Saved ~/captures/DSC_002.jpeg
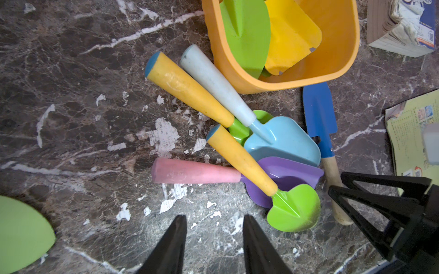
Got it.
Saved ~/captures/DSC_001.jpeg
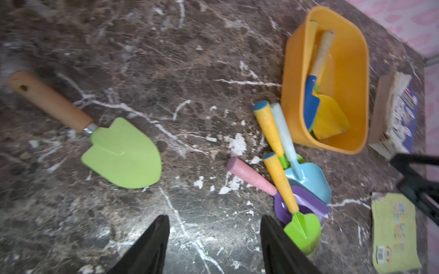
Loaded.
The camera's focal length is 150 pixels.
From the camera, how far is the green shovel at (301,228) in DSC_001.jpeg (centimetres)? 26.8
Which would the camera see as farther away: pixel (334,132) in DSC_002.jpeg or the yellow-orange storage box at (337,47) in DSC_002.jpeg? pixel (334,132) in DSC_002.jpeg
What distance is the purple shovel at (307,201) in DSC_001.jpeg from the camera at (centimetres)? 28.3
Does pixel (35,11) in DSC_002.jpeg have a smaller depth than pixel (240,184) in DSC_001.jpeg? yes
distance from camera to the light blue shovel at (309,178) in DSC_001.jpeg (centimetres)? 28.3
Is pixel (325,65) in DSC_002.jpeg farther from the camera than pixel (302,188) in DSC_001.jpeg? no
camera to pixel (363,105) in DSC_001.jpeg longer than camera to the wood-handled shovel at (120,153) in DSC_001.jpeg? yes
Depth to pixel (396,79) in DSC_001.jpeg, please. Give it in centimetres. 39.5
